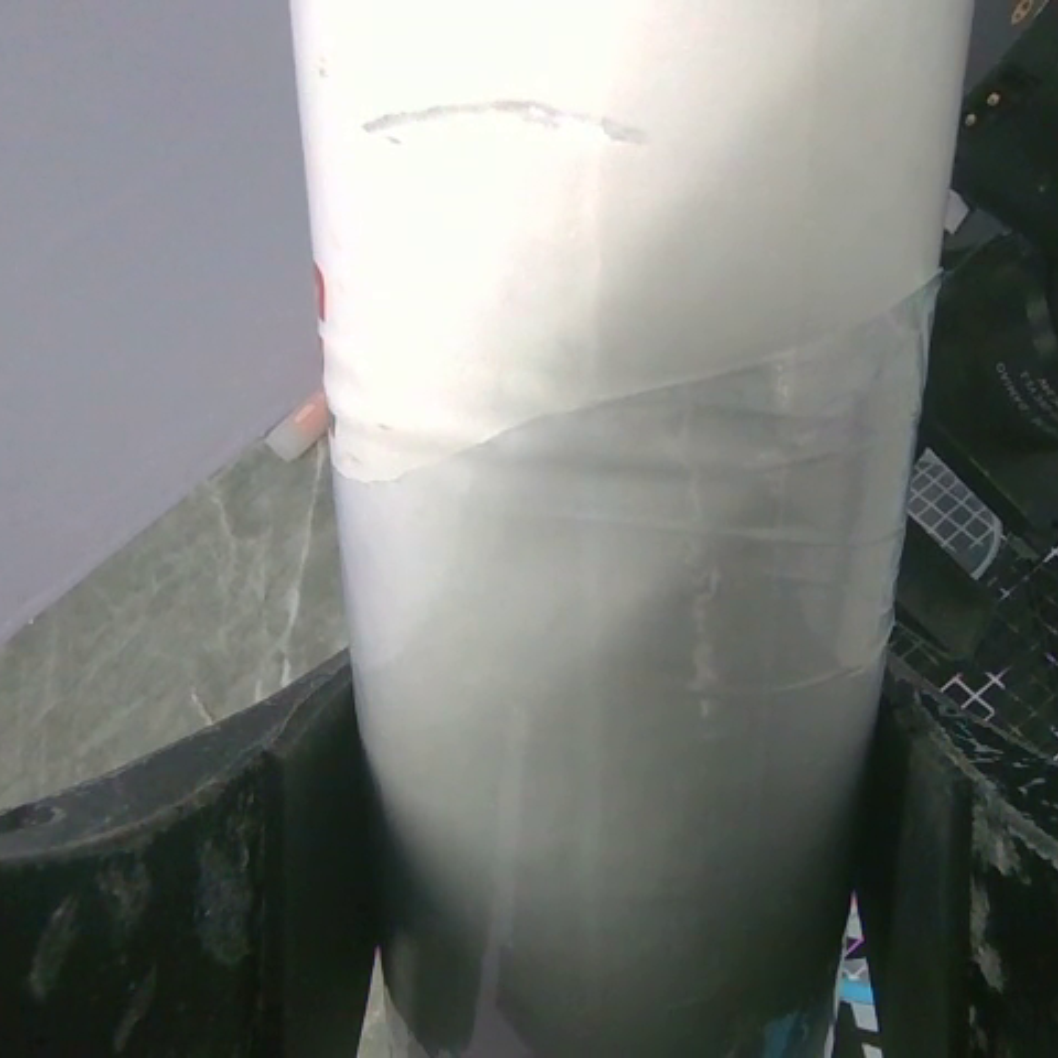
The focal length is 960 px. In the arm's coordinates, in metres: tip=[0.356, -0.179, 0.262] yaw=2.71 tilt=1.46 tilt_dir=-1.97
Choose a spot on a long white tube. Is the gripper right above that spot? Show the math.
Long white tube: at (629, 177)
Spot straight below the gripper: (630, 646)
Gap right in the image ≈ 0.024 m
Gap up in the image ≈ -0.001 m
Image right, in the arm's axes = (cos(yaw), sin(yaw)) = (cos(2.71), sin(2.71)) = (-0.908, 0.418)
Image up, in the arm's axes = (-sin(yaw), cos(yaw)) = (-0.418, -0.908)
Move = gap right · image right + gap up · image up = 0.024 · (-0.908, 0.418) + (-0.001) · (-0.418, -0.908) = (-0.021, 0.011) m
Target = tip + move = (0.356, -0.179) + (-0.021, 0.011) = (0.335, -0.168) m
Distance to move = √((-0.021)² + 0.011²) = 0.024 m
Lined up (within 0.02 m)? 0.024 ≥ 0.02, so no
